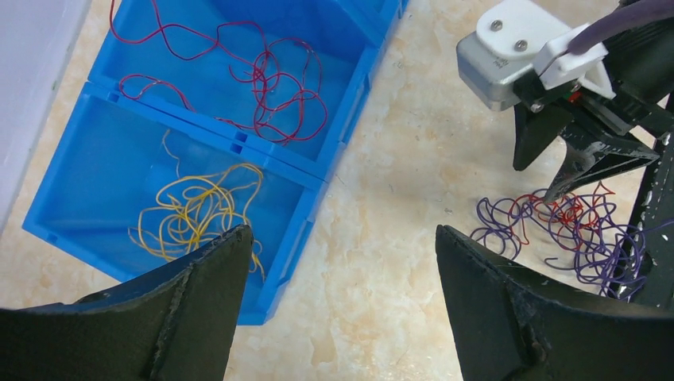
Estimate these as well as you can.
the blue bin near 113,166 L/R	Left
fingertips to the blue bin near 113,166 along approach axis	17.4 cm
